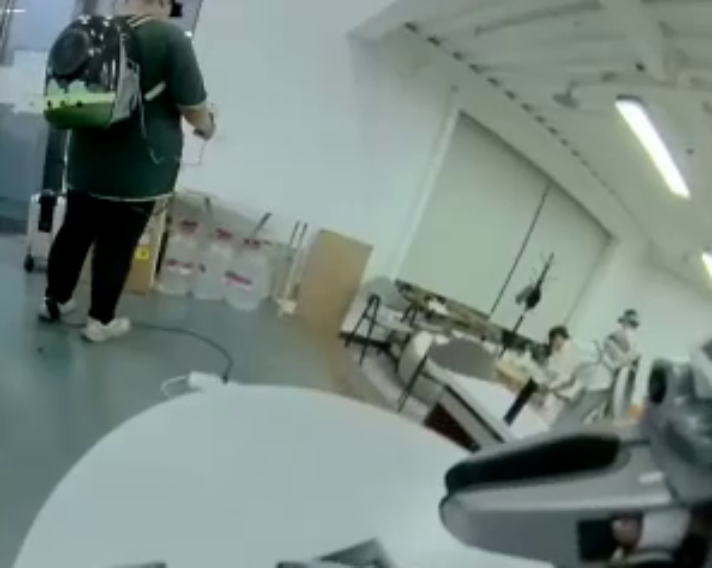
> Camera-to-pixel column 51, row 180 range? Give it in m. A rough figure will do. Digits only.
2.5
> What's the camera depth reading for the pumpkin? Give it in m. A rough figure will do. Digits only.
Not found
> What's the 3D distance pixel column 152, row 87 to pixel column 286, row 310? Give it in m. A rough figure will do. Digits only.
2.3
